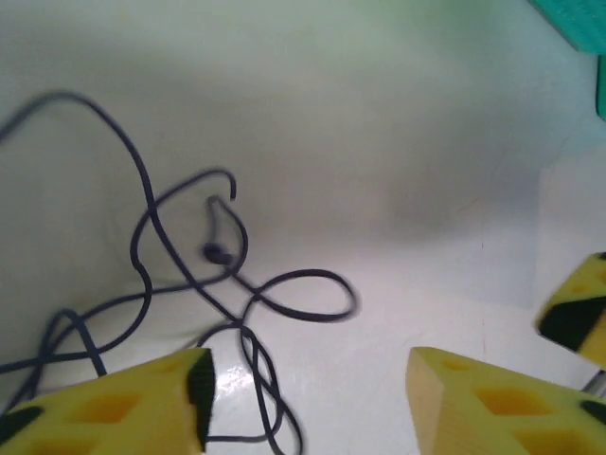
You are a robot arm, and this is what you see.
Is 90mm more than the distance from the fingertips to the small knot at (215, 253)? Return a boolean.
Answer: true
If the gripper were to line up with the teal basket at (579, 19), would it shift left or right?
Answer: right
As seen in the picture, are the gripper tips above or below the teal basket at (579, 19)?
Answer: below
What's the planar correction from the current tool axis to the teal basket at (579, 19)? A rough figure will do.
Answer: 9in to the right / 4in up
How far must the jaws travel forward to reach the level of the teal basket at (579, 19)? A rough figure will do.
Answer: 11in
